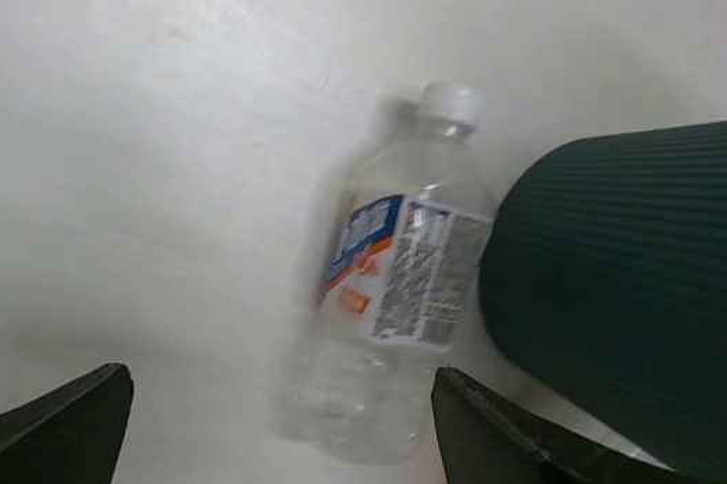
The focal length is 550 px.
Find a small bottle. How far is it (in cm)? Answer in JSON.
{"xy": [399, 277], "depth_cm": 25.8}
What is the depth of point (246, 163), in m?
0.28
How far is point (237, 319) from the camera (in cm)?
30.2
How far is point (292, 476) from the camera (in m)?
0.34
